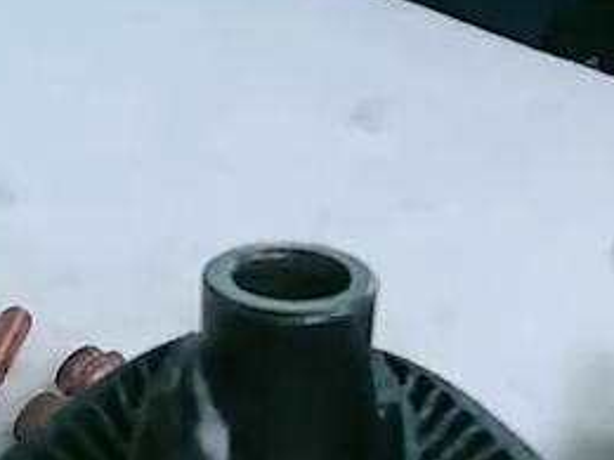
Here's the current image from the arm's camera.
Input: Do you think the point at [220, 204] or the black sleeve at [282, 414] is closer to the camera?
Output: The black sleeve at [282, 414]
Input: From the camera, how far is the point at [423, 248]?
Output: 38.9 cm
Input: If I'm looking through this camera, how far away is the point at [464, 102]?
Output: 47.2 cm
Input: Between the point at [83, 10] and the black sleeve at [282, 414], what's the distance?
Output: 39.7 cm
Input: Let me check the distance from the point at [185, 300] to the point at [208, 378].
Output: 22.9 cm
